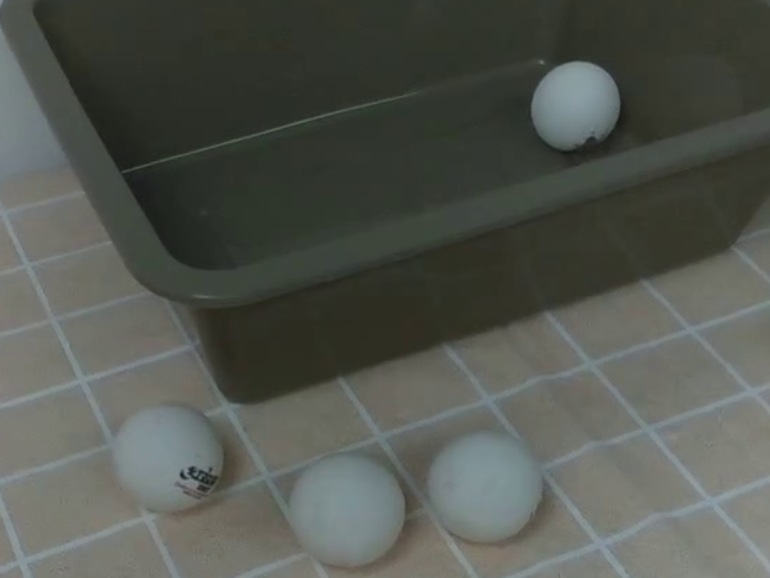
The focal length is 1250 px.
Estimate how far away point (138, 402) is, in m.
0.50
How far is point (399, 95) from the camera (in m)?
0.64
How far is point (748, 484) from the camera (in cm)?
46.9
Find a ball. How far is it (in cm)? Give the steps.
Position in the image: (482, 484)
Opposite edges: (460, 437), (510, 536)
Size in the image = √((510 - 460)² + (536 - 437)²) = 111 px
Real size ≈ 3.8 cm
Depth = focal length · real size / size in the image = 1250 · 3.8 / 111 = 42.8 cm
